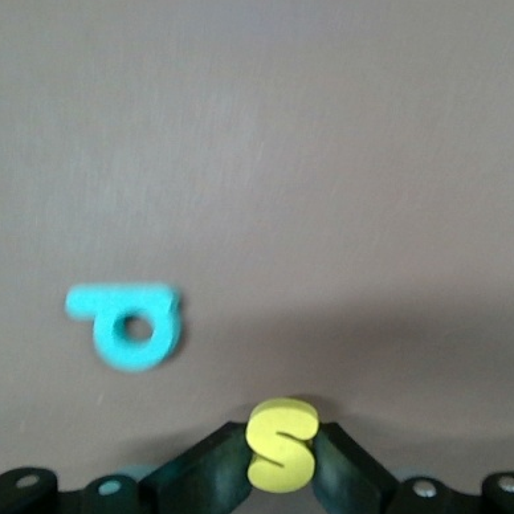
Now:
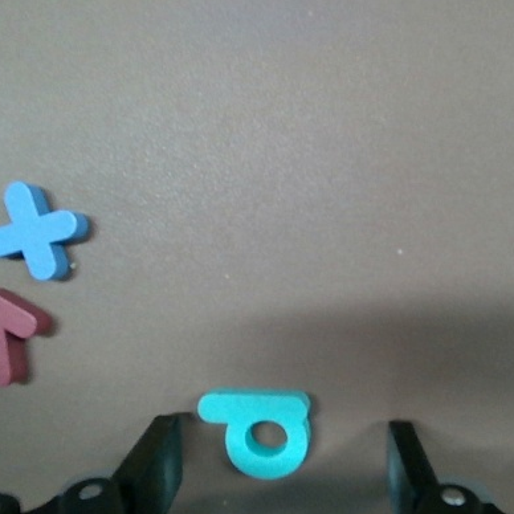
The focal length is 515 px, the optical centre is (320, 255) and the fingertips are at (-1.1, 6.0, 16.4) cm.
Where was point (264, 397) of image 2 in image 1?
[133, 290]
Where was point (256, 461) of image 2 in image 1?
[121, 352]
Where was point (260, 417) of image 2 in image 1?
[127, 308]
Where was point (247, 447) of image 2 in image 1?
[113, 338]
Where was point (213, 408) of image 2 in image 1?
[82, 301]
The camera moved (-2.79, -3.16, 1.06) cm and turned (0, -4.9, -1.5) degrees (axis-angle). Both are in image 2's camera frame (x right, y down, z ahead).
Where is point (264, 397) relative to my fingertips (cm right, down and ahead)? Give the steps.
Match in image 1: (133, 290)
Lens distortion: small
Without the rotation = (133, 290) rotated by (0, 4.9, 1.5) degrees = (181, 285)
Shift in y = 285 - 397 = -112 px
Pixels from centre = 285 - 255 = 30 px
Depth = (focal length · move down - pixels from centre · move ahead) / shift = (515 · (-3.16) - 30 · 1.06) / (-112) = (-1627.4 - 31.8) / (-112) = -1659.2 / (-112) = 14.8 cm
Right of the camera = (x - centre x) · depth / focal length = (264 - 320) · 14.8 / 515 = -1.6 cm
Down from the camera = (y - centre y) · depth / focal length = (397 - 255) · 14.8 / 515 = 4.1 cm
From the fingertips = (right, down, depth) - fingertips = (-1.6, 4.1, 14.8) - (-1.1, 6.0, 16.4) = (-0.5, -1.9, -1.6) cm
Would the fingertips close on that exact spot? no
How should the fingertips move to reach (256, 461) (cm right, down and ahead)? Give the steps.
Match in image 1: (121, 352)
Lens distortion: small
Without the rotation = (121, 352) rotated by (0, 4.9, 1.5) degrees = (168, 345)
Shift in y = 345 - 461 = -116 px
Pixels from centre = 345 - 255 = 90 px
Depth = (focal length · move down - pixels from centre · move ahead) / shift = (515 · (-3.16) - 90 · 1.06) / (-116) = (-1627.4 - 95.4) / (-116) = -1722.8 / (-116) = 14.9 cm
Right of the camera = (x - centre x) · depth / focal length = (256 - 320) · 14.9 / 515 = -1.9 cm
Down from the camera = (y - centre y) · depth / focal length = (461 - 255) · 14.9 / 515 = 6.0 cm
From the fingertips = (right, down, depth) - fingertips = (-1.9, 6.0, 14.9) - (-1.1, 6.0, 16.4) = (-0.8, 0.0, -1.5) cm
Would the fingertips close on that exact spot? yes
